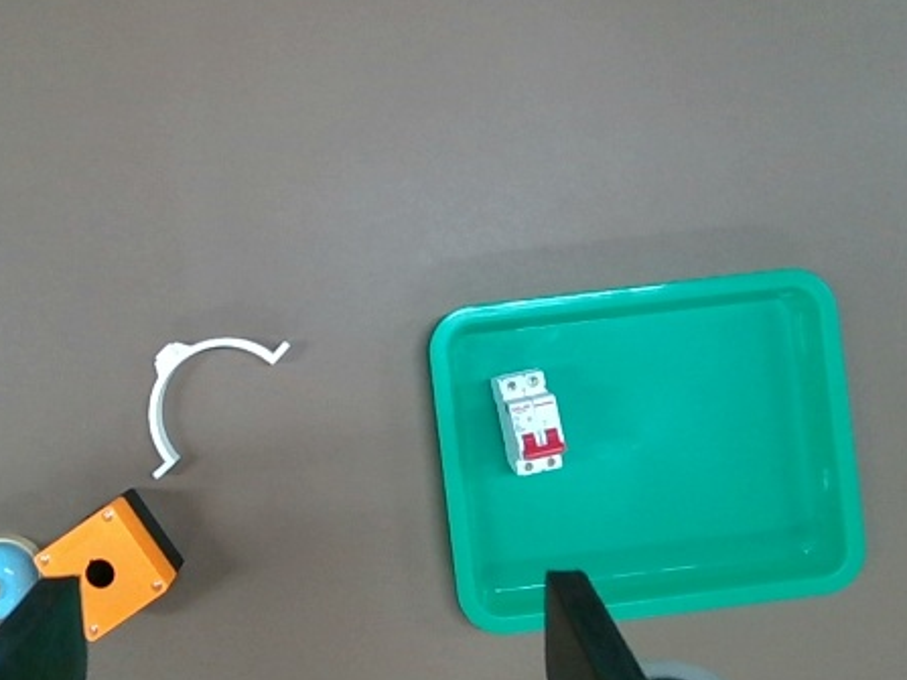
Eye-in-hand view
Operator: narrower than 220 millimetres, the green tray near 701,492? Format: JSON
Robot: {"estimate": false}
